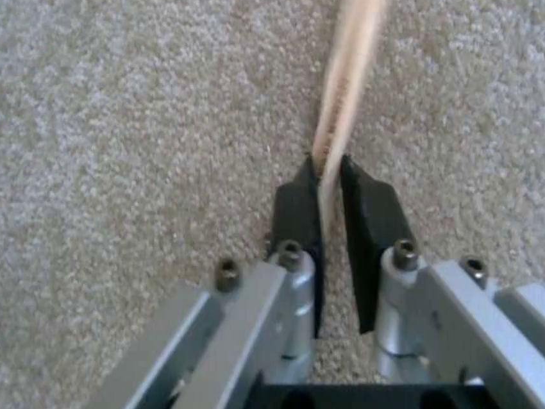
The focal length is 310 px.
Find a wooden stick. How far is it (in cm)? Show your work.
Position in the image: (365, 2)
Endpoints: (324, 84), (361, 94)
Size in pixels = √((361 − 324)² + (94 − 84)²) = 38 px
Actual size ≈ 1.7 cm
Depth = focal length × actual size / size in pixels = 310 × 1.7 / 38 = 13.9 cm
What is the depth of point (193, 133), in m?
0.141
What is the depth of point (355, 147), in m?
0.128
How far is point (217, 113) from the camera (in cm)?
14.1
